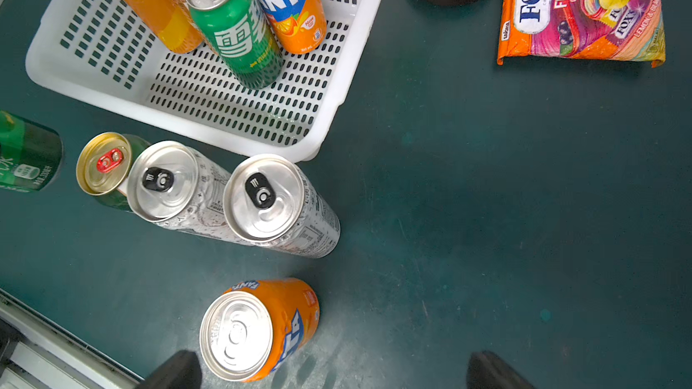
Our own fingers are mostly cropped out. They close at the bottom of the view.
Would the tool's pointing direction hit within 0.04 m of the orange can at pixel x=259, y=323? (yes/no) no
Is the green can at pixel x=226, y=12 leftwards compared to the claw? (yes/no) yes
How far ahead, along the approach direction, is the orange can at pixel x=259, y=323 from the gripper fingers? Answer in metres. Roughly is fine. 0.08 m
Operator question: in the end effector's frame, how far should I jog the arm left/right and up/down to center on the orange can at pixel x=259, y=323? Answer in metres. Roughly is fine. 0.05 m to the left / 0.06 m down
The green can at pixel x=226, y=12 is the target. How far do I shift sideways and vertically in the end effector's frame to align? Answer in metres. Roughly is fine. 0.10 m to the left / 0.12 m up
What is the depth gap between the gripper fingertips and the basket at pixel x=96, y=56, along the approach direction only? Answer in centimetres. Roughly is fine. 32 cm
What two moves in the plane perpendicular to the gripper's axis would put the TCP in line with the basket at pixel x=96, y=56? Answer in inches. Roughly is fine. 11 in to the left / 4 in up
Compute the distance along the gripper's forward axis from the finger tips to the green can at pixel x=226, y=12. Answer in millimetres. 246 mm
